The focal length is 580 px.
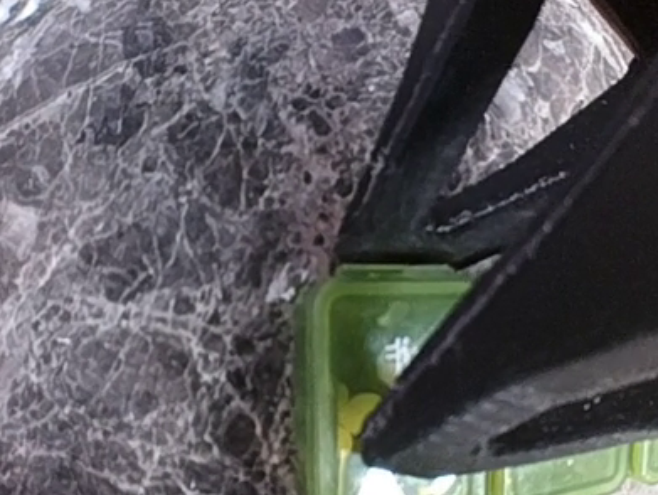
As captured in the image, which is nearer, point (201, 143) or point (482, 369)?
point (482, 369)

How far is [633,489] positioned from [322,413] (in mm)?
88

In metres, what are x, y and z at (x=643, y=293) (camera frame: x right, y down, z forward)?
(0.021, 0.003, 0.035)

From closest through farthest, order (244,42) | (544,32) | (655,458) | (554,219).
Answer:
(554,219), (655,458), (244,42), (544,32)

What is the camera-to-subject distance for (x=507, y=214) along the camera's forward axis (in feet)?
0.308

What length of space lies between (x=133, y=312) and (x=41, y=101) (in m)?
0.046

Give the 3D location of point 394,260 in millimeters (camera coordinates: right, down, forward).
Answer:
(11, 2, 98)

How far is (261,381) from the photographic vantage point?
0.103 meters

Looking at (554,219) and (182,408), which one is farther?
(182,408)

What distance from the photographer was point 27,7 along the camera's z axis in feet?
0.344

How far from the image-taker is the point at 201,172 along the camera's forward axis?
0.352ft

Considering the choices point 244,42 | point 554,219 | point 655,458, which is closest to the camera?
point 554,219

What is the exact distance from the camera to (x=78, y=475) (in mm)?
91

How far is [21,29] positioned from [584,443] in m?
0.125

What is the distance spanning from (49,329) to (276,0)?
8.3 cm

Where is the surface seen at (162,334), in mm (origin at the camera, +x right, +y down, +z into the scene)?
(-30, 16, 100)

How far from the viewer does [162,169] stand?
0.347ft

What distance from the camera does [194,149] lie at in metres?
0.108

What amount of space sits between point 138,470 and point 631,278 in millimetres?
88

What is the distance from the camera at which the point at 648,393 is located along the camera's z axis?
0.062 metres

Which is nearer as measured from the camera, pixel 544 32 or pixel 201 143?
pixel 201 143

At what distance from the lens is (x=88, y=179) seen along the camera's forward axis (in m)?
0.102

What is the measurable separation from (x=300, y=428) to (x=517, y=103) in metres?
0.089
